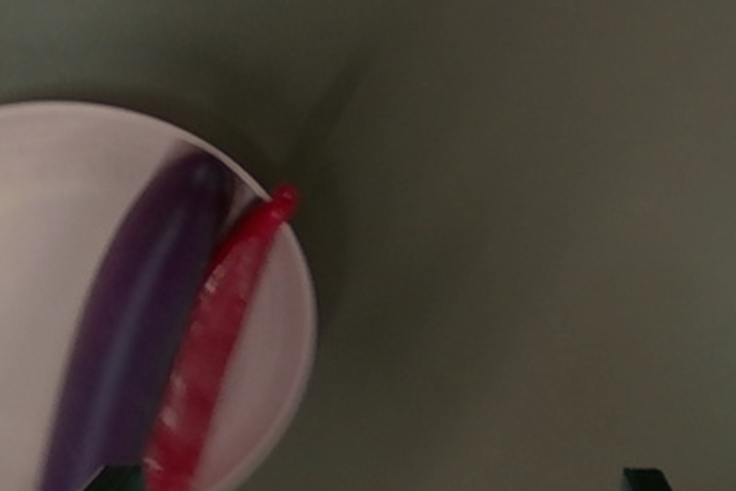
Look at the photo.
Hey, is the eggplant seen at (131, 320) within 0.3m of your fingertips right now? yep
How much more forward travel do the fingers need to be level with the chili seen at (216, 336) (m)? Around 0.181m forward.
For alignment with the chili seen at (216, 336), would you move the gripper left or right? Should be left.
